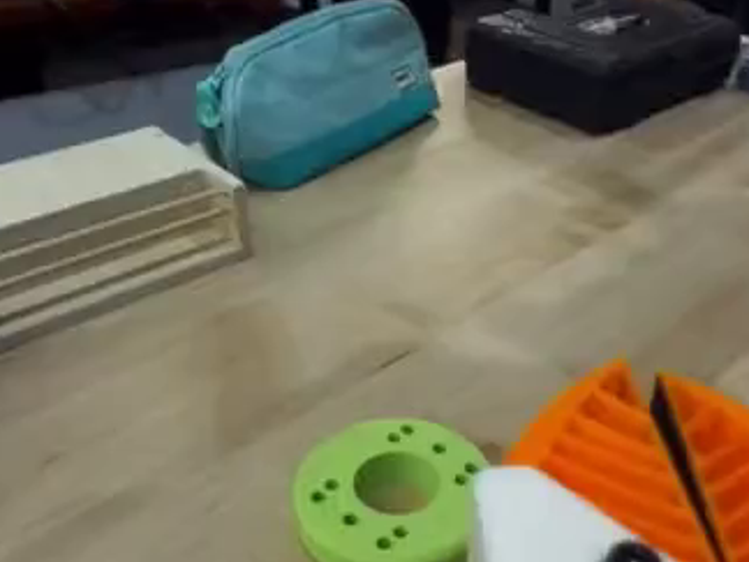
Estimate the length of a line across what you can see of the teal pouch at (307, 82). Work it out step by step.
Actual size ≈ 10.4 cm
Opposite edges: (280, 27), (346, 159)
Size in pixels = √((346 − 280)² + (159 − 27)²) = 148 px
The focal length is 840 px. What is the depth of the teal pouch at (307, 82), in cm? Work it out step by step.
Distance from the camera = focal length × actual size / size in pixels = 840 × 10.4 / 148 = 59.0 cm
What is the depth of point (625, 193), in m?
0.65
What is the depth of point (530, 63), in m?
0.74
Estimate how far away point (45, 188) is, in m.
0.49
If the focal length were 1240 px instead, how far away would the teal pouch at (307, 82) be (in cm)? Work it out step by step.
Distance from the camera = focal length × actual size / size in pixels = 1240 × 10.4 / 148 = 87.1 cm
